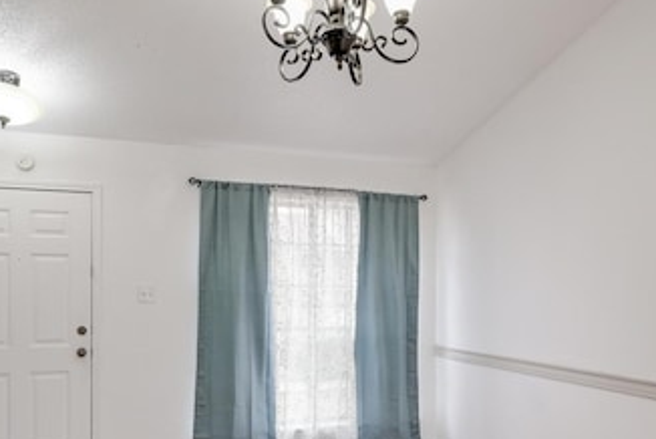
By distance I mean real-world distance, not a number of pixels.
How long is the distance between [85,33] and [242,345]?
7.18 ft

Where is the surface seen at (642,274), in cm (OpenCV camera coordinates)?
(163, 31, 290)

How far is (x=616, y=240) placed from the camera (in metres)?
3.08

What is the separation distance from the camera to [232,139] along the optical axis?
159 inches

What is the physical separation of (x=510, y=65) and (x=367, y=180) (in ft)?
4.47

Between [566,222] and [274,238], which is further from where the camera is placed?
[274,238]

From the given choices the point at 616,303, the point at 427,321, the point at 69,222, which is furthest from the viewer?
the point at 427,321

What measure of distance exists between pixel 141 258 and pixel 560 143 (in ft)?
9.34

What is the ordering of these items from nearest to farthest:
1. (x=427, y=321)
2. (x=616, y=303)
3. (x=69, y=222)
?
(x=616, y=303) → (x=69, y=222) → (x=427, y=321)

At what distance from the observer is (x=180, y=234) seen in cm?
395

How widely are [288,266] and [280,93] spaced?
1.28 metres

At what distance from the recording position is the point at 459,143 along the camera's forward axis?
4.48 meters

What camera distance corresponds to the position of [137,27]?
9.84 feet

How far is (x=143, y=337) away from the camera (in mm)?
3758

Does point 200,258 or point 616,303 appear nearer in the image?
point 616,303

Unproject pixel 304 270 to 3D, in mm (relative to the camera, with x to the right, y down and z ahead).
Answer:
(-187, 417, 4212)

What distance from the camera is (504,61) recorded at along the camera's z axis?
3583 millimetres

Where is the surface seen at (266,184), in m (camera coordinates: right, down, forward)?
(-0.47, -0.23, 4.17)

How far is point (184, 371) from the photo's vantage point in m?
3.82

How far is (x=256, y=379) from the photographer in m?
3.91

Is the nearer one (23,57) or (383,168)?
(23,57)

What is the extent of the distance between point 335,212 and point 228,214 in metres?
0.85

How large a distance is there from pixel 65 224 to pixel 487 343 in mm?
3087
